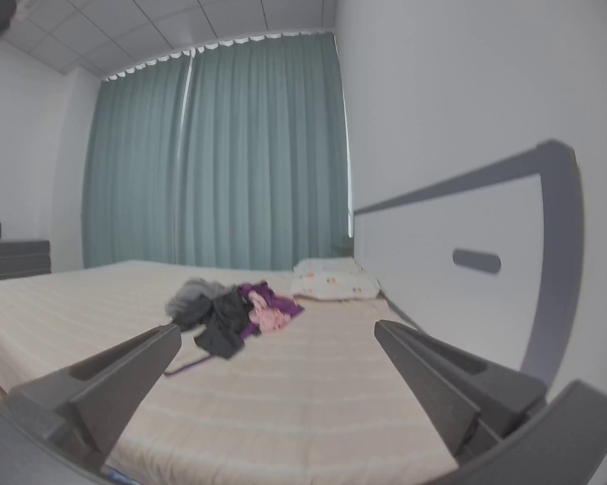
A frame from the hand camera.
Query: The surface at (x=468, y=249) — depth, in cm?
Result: Somewhere near 44.3 cm.
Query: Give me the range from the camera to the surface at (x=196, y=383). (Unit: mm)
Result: About 393 mm.
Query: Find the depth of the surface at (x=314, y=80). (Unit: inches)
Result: Close to 71.9 in.
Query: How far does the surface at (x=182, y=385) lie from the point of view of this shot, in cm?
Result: Its depth is about 37.5 cm.
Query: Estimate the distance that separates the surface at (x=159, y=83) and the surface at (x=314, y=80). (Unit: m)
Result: Estimated: 1.868 m.
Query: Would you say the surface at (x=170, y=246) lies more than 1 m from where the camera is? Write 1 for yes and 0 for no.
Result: 1
